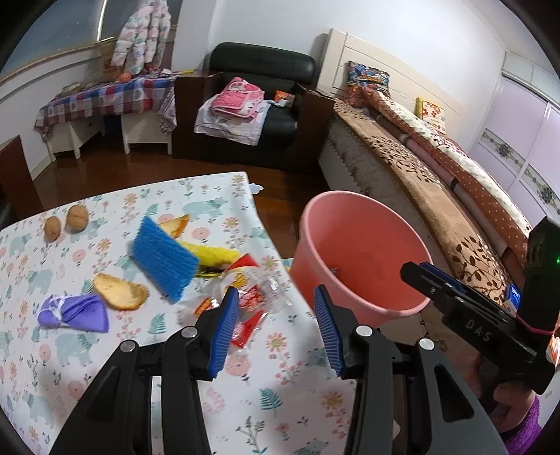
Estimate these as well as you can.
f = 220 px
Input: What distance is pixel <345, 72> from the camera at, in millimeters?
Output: I'd say 1307 millimeters.
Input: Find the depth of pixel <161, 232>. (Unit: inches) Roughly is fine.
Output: It's 8 inches away.
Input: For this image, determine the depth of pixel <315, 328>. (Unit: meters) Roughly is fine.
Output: 0.21 meters from the camera.
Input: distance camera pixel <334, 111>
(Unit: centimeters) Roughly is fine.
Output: Around 108 centimeters.
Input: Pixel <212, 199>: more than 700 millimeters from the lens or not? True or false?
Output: False
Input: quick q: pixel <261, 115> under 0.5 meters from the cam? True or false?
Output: False
